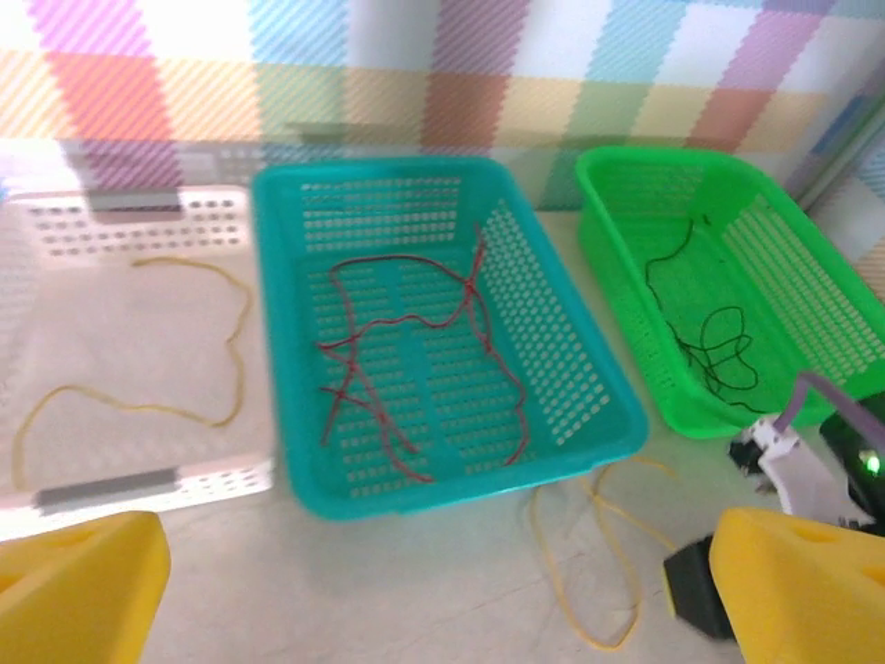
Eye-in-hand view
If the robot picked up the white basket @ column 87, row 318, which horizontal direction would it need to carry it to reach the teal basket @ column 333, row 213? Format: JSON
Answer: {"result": "right"}
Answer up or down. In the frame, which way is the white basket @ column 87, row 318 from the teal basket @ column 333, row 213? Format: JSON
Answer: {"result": "down"}
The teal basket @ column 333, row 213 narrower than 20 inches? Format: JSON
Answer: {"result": true}
